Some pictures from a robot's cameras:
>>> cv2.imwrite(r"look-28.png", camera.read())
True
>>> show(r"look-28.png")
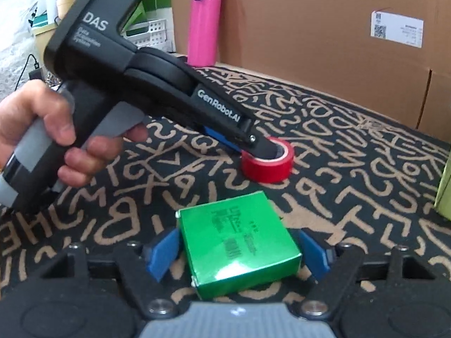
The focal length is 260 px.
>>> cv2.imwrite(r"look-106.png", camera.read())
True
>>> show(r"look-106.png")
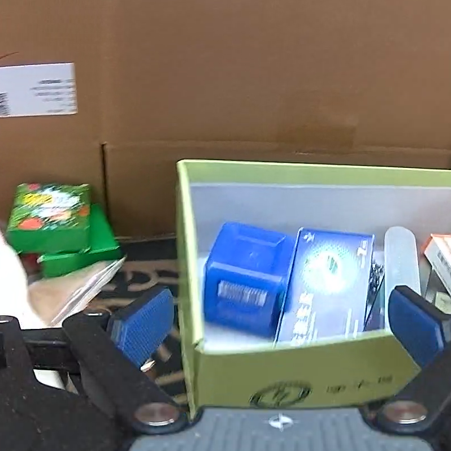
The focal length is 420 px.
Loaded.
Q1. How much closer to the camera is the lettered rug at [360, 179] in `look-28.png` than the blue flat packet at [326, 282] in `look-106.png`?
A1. 5.3 centimetres

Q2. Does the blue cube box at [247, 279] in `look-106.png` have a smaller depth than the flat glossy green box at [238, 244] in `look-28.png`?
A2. No

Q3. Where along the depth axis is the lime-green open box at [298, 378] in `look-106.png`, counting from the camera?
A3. 20.5 centimetres

